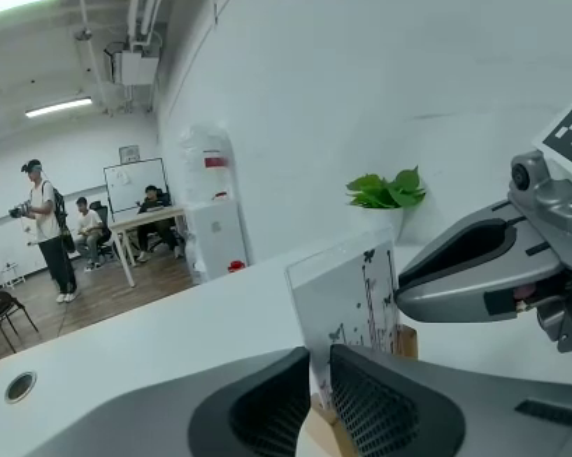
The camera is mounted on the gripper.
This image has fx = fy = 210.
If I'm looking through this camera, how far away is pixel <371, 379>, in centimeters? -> From where the picture was taken, pixel <371, 379> is about 6.3 cm away.
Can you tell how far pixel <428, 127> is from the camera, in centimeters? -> From the lens, pixel <428, 127> is about 39.1 cm away.
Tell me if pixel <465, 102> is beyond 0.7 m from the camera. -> No.
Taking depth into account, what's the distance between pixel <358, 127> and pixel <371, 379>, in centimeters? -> Pixel <358, 127> and pixel <371, 379> are 61.1 cm apart.
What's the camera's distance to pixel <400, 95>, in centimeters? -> Pixel <400, 95> appears at a camera distance of 42.5 cm.
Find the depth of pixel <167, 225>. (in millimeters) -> Relative to the camera, pixel <167, 225> sits at a depth of 3104 mm.
